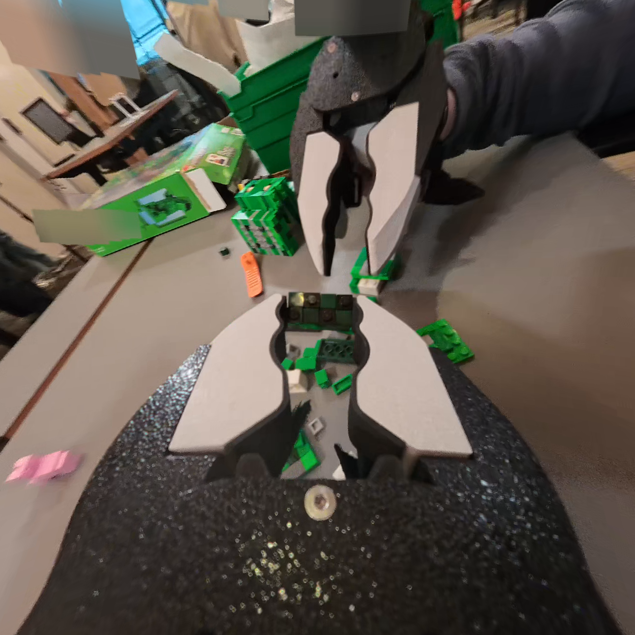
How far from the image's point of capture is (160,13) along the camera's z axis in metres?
4.170

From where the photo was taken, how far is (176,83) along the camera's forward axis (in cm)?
375.3

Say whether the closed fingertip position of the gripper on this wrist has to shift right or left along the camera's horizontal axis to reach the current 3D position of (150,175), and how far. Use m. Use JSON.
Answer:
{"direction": "left", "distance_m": 0.277}

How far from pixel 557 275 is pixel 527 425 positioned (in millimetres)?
107

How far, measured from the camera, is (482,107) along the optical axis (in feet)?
0.691

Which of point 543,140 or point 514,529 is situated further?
point 543,140

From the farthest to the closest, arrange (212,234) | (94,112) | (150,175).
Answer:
(94,112) > (150,175) > (212,234)

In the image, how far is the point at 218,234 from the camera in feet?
1.316

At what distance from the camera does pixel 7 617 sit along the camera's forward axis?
17.1 cm

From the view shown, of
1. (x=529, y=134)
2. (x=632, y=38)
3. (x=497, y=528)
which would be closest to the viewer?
(x=497, y=528)

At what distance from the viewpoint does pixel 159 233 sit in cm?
48.6

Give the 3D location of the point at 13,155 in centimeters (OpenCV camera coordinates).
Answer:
(-345.3, -184.0, 302.2)

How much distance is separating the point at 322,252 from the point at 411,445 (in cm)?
12.8

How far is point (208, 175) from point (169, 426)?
44.5 centimetres

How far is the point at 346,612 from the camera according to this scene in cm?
3.8

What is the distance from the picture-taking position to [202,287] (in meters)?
0.327

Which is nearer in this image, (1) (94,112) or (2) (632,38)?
(2) (632,38)

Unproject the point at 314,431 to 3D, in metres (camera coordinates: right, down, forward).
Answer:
(-0.002, 0.072, 0.169)

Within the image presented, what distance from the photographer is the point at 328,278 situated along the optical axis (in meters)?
0.254

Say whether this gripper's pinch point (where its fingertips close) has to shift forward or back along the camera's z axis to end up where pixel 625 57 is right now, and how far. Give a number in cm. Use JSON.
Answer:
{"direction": "forward", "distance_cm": 5.7}

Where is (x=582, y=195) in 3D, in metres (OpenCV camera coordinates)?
(0.206, -0.095, 0.207)

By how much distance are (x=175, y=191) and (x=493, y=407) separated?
49.4cm

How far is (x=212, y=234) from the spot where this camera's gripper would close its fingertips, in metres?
0.331

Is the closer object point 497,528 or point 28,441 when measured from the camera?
point 497,528

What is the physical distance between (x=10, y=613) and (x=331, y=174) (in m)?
0.348

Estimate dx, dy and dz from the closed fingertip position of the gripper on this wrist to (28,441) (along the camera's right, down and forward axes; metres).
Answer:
(-0.293, 0.134, 0.126)

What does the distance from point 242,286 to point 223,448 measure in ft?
0.827
